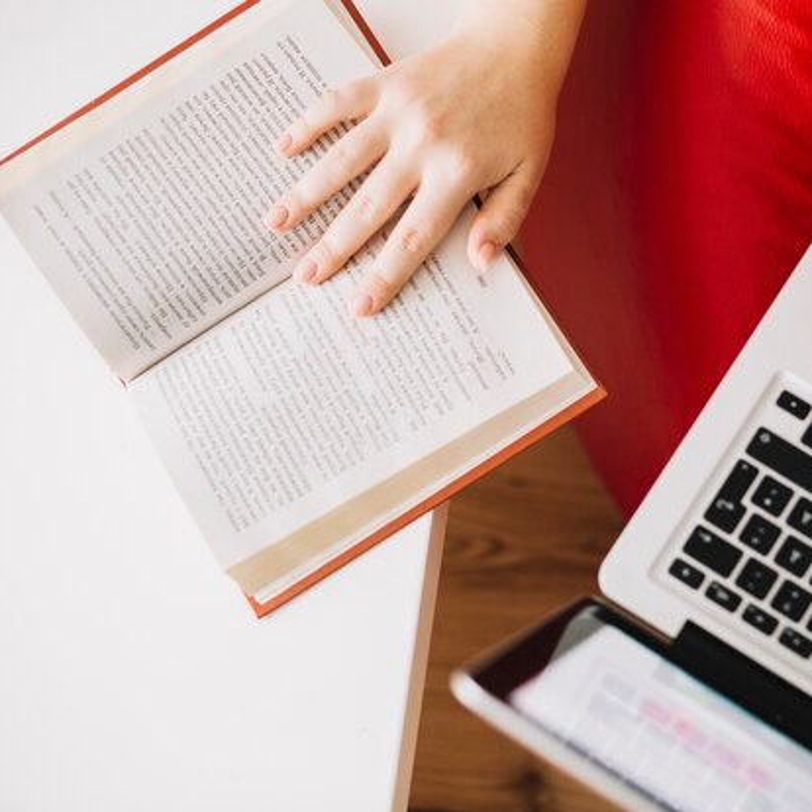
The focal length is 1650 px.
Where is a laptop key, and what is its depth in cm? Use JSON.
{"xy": [789, 461], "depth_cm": 76.5}
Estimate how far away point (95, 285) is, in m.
0.81
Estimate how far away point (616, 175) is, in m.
0.93
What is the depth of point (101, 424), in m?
0.83
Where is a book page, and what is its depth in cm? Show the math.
Pixel: (340, 391)
Edge pixels: (167, 465), (540, 312)
Size in the image = √((540 − 167)² + (465 − 312)²) = 403 px
Physical size ≈ 19.5 cm
Depth = focal length × physical size ÷ size in the image = 1650 × 19.5 ÷ 403 = 79.8 cm
